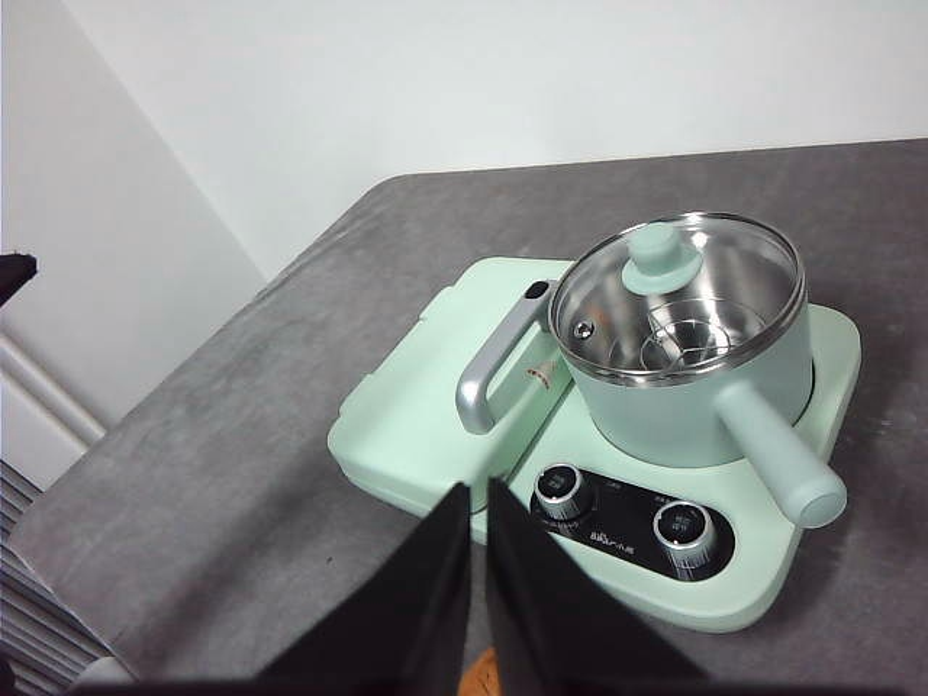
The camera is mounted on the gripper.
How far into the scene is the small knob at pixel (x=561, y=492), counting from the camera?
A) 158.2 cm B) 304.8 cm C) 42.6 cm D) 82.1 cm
C) 42.6 cm

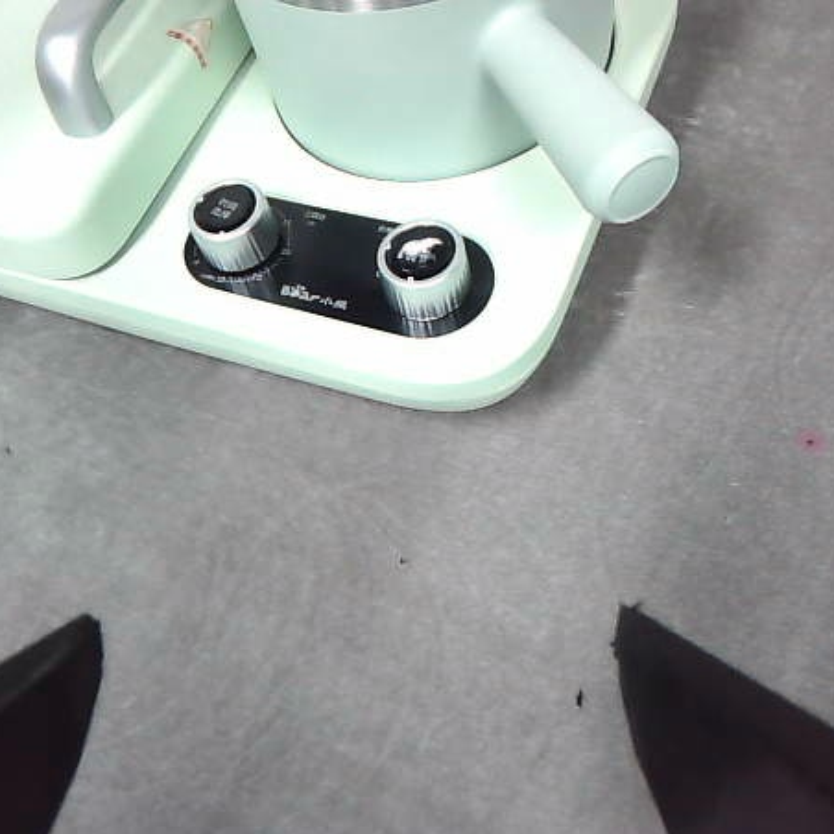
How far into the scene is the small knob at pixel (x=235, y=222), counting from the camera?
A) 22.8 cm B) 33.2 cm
B) 33.2 cm

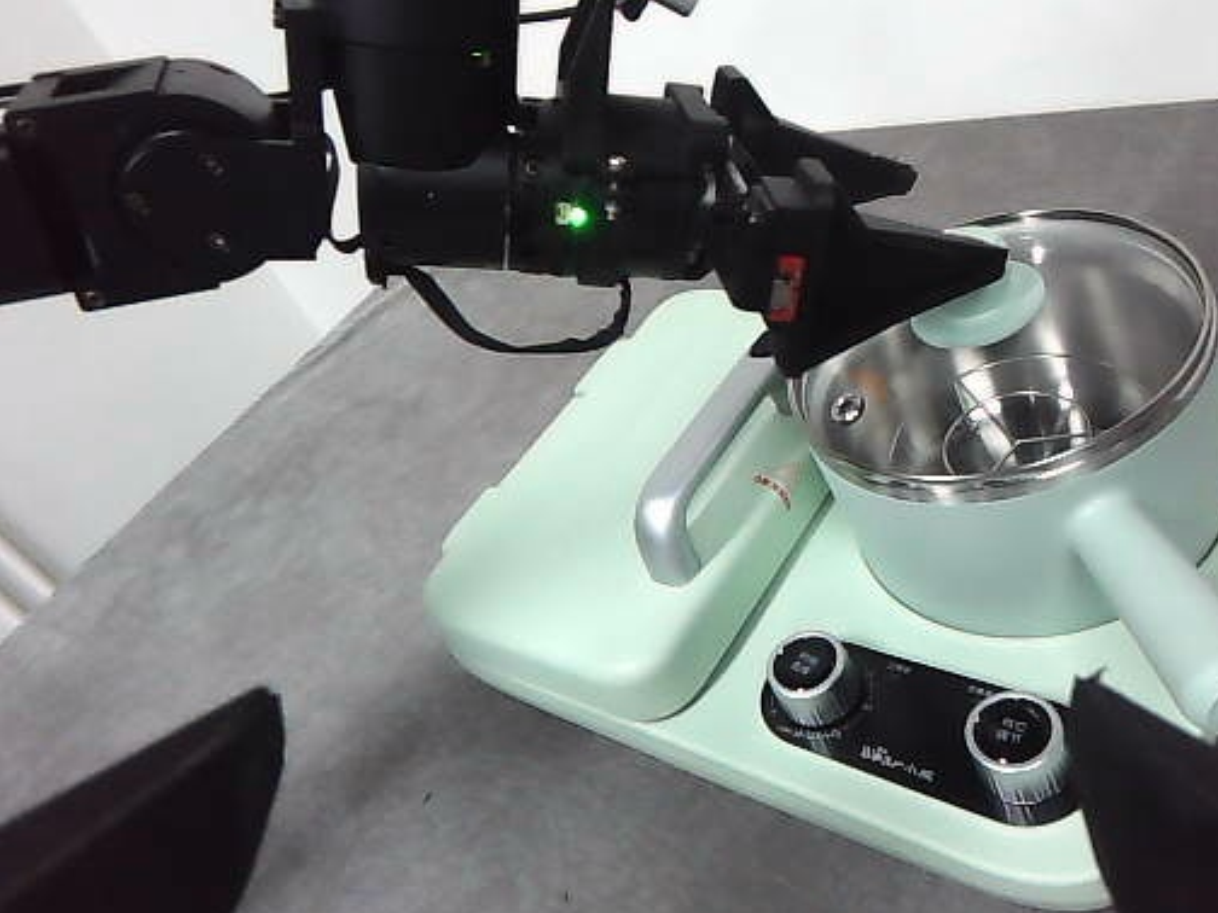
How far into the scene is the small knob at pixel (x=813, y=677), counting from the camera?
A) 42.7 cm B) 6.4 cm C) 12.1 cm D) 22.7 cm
A) 42.7 cm

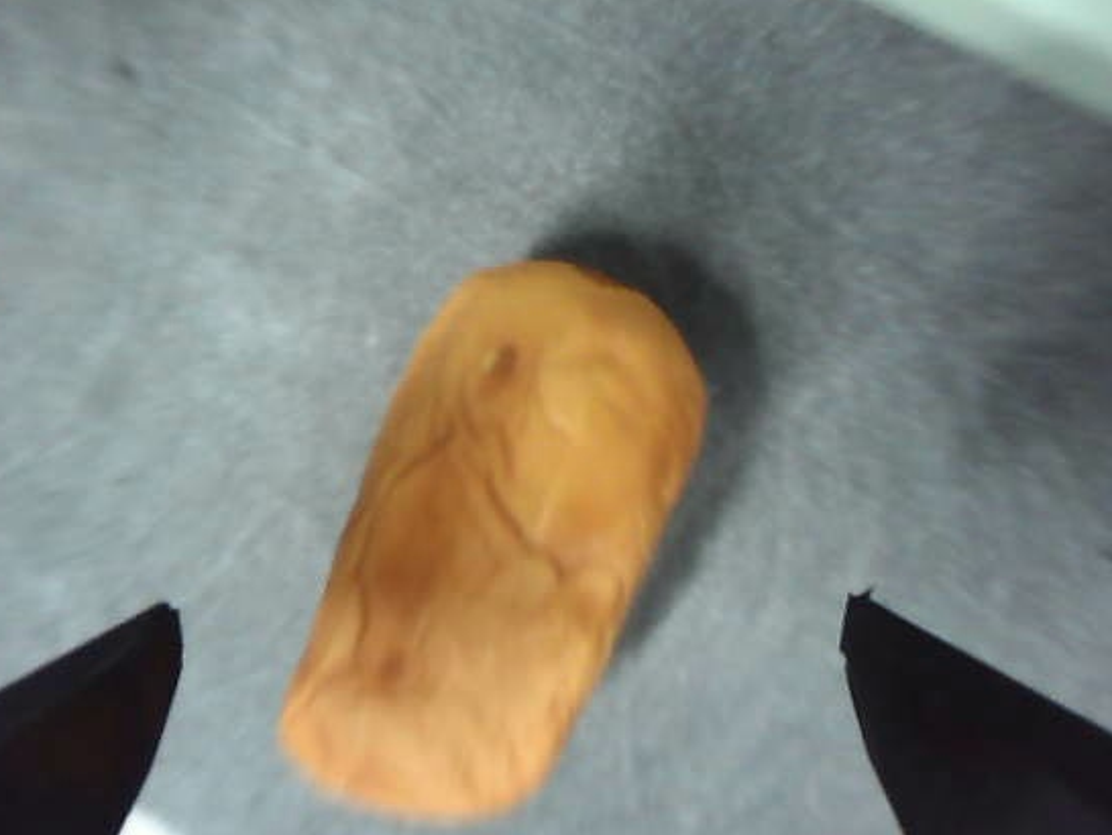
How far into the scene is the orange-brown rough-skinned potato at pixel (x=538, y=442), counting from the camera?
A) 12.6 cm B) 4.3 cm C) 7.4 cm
A) 12.6 cm

